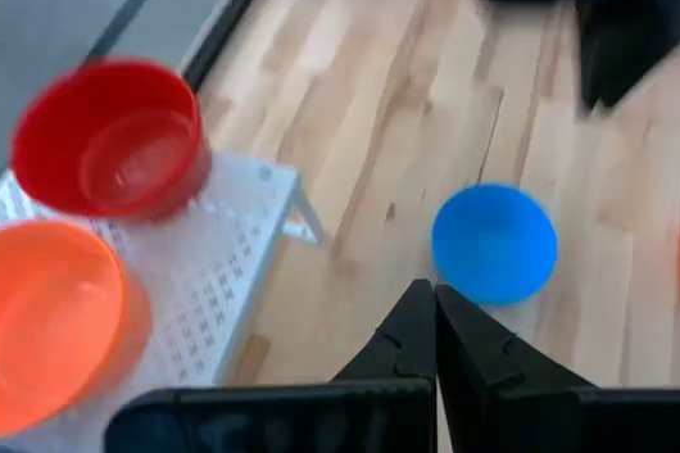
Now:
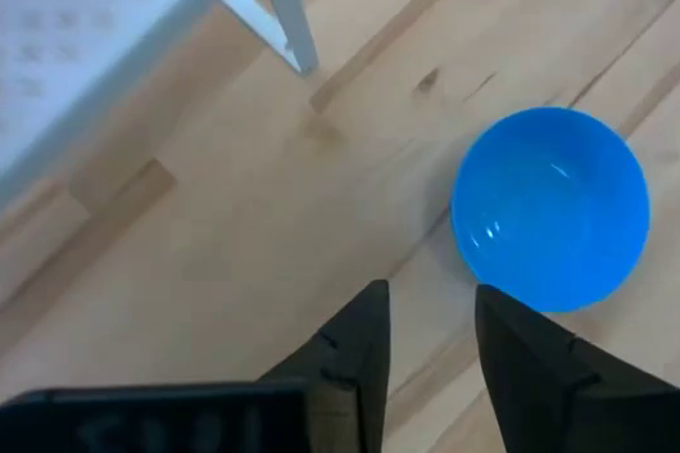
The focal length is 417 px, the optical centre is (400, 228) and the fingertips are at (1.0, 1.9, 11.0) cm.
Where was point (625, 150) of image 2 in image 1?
[520, 195]
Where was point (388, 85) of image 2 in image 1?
[369, 225]
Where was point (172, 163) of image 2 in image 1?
[265, 330]
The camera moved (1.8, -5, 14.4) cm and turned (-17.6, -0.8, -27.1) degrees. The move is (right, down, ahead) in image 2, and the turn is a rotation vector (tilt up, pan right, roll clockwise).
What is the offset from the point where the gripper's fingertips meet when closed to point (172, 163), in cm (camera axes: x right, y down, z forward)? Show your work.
In image 1: (265, 330)
Lens distortion: small
With the camera's turn undone = (265, 330) rotated by (17.6, 0.8, 27.1) degrees = (270, 134)
Parallax in x = 270 - 172 = 98 px
Pixels from centre = 270 - 400 = -130 px
Depth = (focal length × move right - pixels from centre × move ahead) / parallax = (417 × 1.8 - (-130) × 14.4) / 98 = (750.6 - (-1872)) / 98 = 2622.6 / 98 = 26.8 cm
Right of the camera = (x - centre x) × depth / focal length = (172 - 400) × 26.8 / 417 = -14.7 cm
Down from the camera = (y - centre y) × depth / focal length = (163 - 228) × 26.8 / 417 = -4.2 cm
From the fingertips = (right, down, depth) - fingertips = (-14.7, -4.2, 26.8) - (1.0, 1.9, 11.0) = (-15.7, -6.1, 15.8) cm
Between the fingers? no
